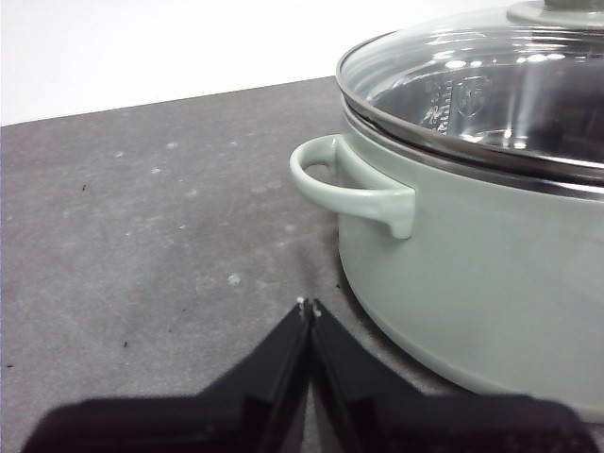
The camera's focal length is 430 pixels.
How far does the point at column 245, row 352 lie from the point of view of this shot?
Approx. 27.3 centimetres.
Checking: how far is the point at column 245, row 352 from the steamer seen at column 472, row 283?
Approx. 15.1 centimetres.
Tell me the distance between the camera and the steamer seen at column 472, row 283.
Approx. 18.8 centimetres.
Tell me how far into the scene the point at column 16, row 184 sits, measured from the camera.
Approx. 50.2 centimetres.
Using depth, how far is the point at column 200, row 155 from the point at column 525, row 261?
Approx. 43.1 centimetres.
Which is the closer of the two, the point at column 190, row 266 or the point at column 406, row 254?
The point at column 406, row 254.
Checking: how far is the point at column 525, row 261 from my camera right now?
Approx. 16.9 centimetres.
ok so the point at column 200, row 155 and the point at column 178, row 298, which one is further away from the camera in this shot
The point at column 200, row 155.
